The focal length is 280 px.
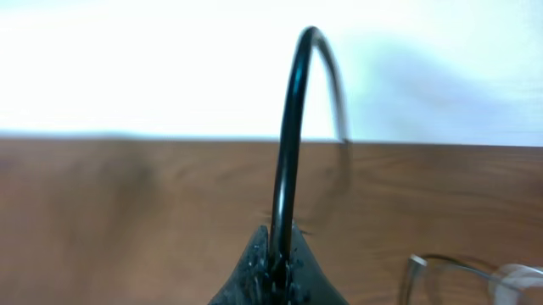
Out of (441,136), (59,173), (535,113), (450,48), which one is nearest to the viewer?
(450,48)

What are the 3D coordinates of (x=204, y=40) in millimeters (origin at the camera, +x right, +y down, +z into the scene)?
(-102, -175, 431)

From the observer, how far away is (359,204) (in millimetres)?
536

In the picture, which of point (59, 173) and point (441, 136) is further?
point (59, 173)

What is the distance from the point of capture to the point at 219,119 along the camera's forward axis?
1.984ft

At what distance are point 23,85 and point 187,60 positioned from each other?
1.368 feet

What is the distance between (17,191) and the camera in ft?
2.212

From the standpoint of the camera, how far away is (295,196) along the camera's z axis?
0.563 meters

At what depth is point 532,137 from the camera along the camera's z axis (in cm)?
51.4

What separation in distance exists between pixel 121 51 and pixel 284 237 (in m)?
0.509

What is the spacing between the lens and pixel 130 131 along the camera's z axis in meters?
0.703

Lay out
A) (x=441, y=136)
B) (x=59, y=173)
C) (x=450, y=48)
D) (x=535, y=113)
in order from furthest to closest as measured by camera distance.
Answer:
(x=59, y=173) > (x=441, y=136) > (x=535, y=113) > (x=450, y=48)

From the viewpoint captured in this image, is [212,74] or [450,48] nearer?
[450,48]

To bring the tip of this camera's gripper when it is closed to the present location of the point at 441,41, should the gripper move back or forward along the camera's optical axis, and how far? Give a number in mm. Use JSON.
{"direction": "forward", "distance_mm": 282}

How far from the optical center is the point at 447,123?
20.25 inches

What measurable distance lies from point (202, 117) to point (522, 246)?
63.7cm

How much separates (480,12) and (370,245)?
1.265 ft

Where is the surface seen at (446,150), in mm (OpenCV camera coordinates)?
(369, -2, 567)

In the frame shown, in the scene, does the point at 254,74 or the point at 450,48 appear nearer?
the point at 450,48

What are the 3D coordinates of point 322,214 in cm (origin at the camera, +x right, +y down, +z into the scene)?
(10.5, 12.4, 53.7)

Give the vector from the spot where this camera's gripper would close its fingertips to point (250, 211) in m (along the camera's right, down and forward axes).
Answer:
(-0.037, 0.088, 0.467)

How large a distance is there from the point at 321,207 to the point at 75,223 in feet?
1.774

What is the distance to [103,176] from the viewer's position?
65.8 centimetres

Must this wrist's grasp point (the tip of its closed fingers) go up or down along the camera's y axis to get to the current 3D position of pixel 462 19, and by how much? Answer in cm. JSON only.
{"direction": "up", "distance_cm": 20.3}

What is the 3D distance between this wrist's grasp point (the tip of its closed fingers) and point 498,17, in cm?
42.6

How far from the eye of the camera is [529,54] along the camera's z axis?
1.227ft

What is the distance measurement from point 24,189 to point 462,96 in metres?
0.972
